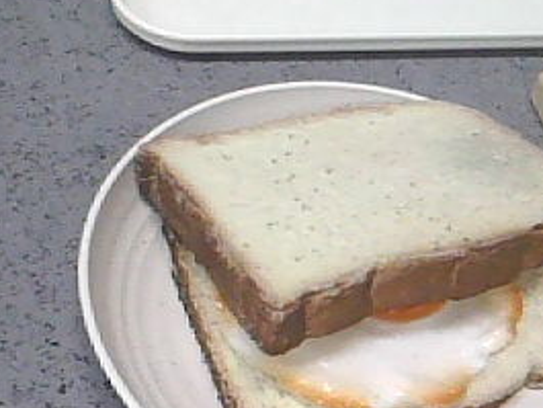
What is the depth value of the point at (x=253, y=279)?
30.0 cm.
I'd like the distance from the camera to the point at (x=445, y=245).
32.0 cm.
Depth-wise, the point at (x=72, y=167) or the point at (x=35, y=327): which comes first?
The point at (x=35, y=327).
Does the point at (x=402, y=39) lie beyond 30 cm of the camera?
Yes.
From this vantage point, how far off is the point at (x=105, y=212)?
34.6 cm.
